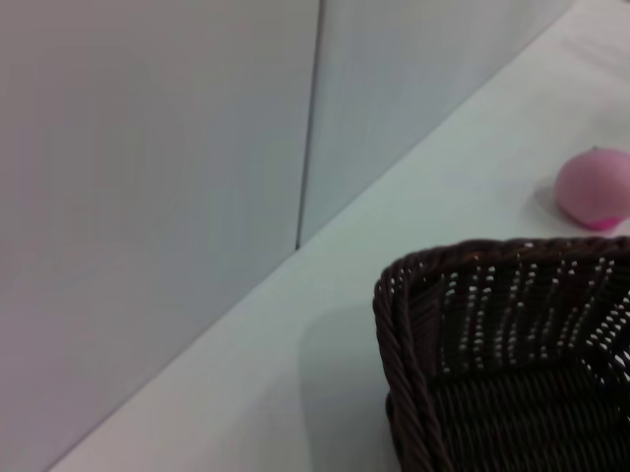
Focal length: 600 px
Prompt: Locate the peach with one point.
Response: (594, 186)

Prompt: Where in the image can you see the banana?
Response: no banana in view

